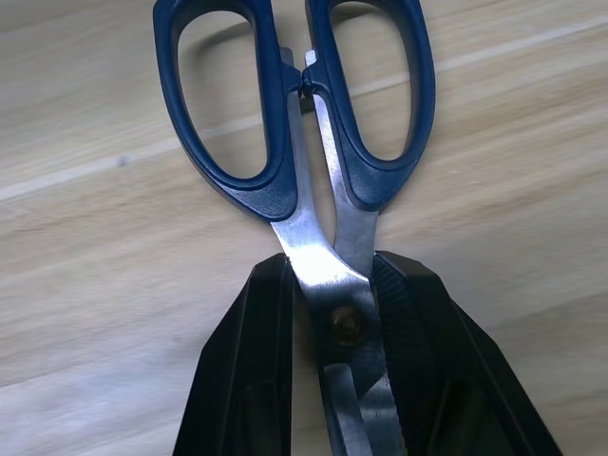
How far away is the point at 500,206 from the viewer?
110 mm

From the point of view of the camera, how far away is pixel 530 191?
111 millimetres

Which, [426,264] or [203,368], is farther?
[426,264]

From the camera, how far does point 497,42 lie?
0.125 m

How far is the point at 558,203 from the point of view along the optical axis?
109mm

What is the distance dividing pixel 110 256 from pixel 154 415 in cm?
4.7

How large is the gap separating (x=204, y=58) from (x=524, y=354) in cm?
13.5

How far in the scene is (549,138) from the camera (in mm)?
115

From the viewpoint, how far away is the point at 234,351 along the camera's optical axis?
0.216 ft

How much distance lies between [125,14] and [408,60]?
0.104 meters

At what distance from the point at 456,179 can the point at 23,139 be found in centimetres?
14.2

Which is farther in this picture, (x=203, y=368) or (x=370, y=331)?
(x=370, y=331)

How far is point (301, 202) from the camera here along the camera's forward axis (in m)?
0.103

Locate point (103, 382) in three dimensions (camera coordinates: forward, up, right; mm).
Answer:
(103, -42, -55)

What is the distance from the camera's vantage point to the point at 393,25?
0.420 ft

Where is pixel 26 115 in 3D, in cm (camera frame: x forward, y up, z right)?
(12.8, 4.0, -9.6)

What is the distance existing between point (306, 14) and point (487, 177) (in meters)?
0.081

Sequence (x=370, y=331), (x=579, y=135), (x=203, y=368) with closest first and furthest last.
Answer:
(x=203, y=368) < (x=370, y=331) < (x=579, y=135)

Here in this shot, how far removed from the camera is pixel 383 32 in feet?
0.417

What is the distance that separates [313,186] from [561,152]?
0.253 ft

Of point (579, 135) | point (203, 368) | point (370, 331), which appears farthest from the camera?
point (579, 135)

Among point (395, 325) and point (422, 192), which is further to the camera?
point (422, 192)

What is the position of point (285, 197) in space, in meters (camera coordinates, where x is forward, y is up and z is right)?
(0.101, 0.009, -0.005)
